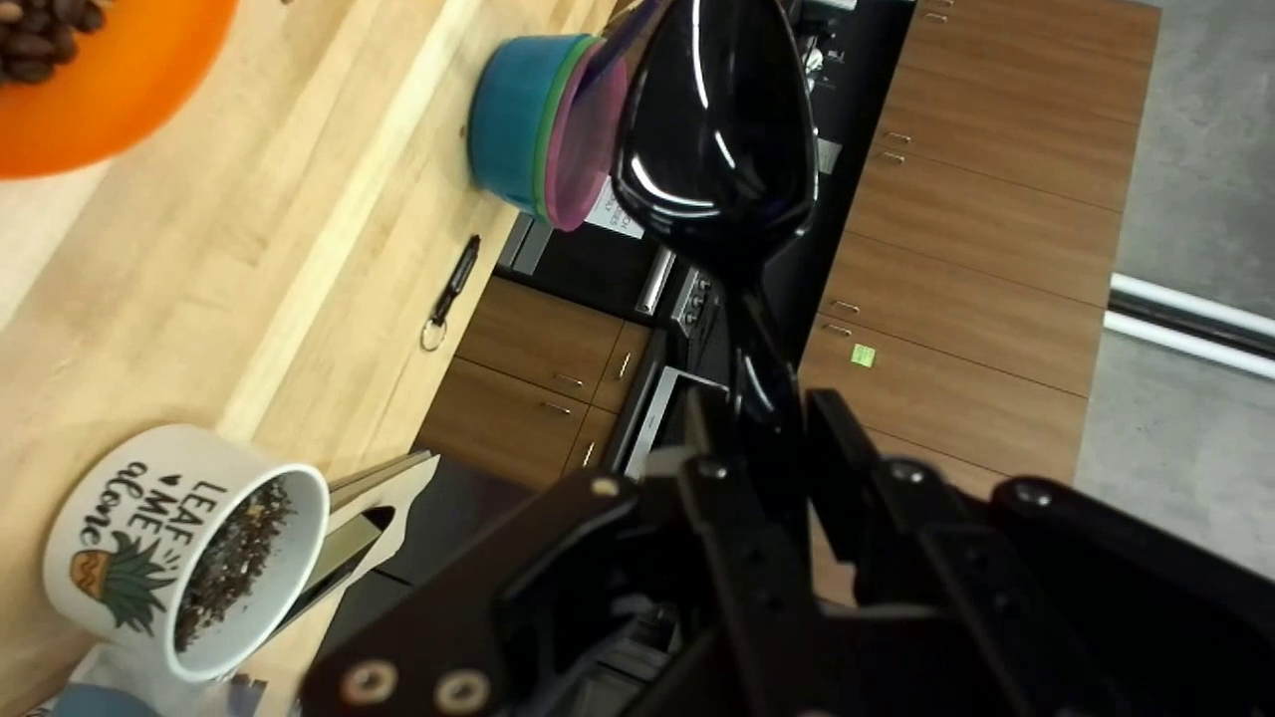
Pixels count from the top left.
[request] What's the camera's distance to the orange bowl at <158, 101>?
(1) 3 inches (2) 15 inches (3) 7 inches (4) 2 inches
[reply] 3
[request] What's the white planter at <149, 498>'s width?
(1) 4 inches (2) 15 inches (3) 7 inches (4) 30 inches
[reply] 1
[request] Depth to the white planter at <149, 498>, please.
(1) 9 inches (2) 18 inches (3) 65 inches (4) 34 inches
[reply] 1
